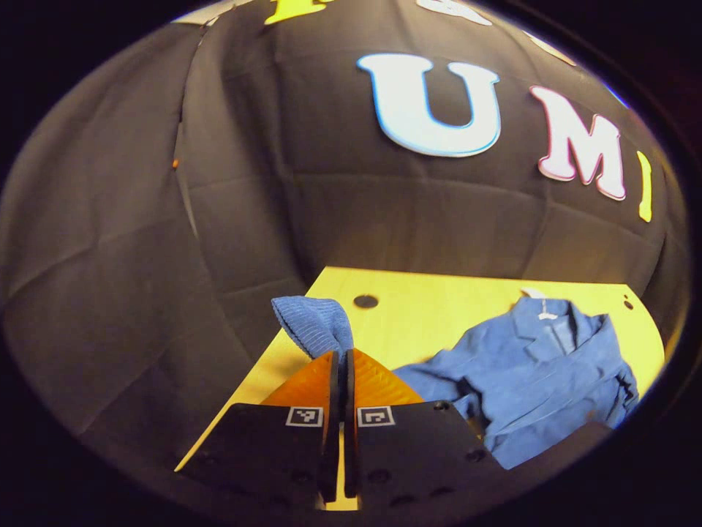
### Which of point (211, 356) or point (379, 320) is the shorter distance from the camera?
point (379, 320)

### Give me the direct distance from point (211, 356) to point (324, 397). Answer in inches.
27.6 inches

### What is the depth value of point (324, 397), in inches?
3.3 inches

### How far is point (289, 94) from where the picture was taken, in inches?
16.8 inches

